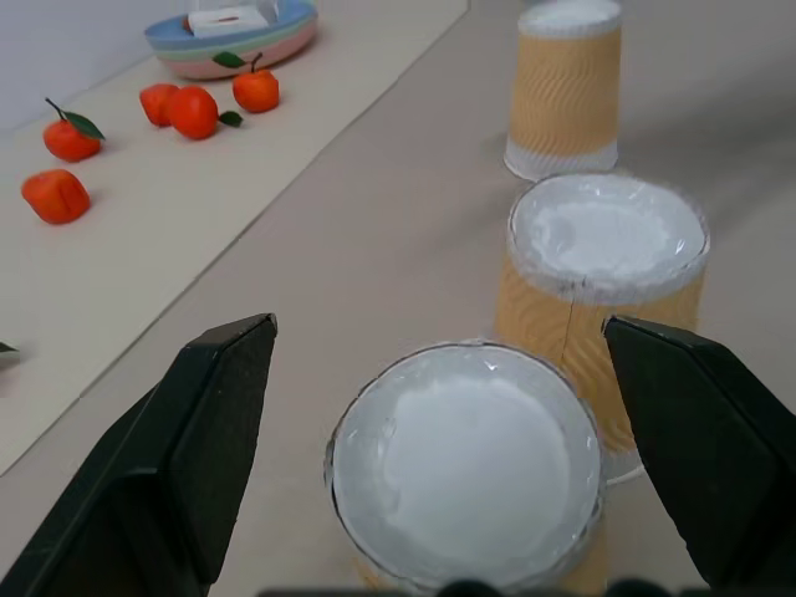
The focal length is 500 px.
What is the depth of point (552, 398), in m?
0.102
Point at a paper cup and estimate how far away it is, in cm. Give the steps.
Location: (465, 454)
Edge pixels: (326, 467), (601, 467)
Apparent size = 601 - 326 = 275 px
True size ≈ 5.4 cm
Distance = focal length × true size / apparent size = 500 × 5.4 / 275 = 9.8 cm
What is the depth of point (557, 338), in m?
0.136
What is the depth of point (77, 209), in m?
0.346
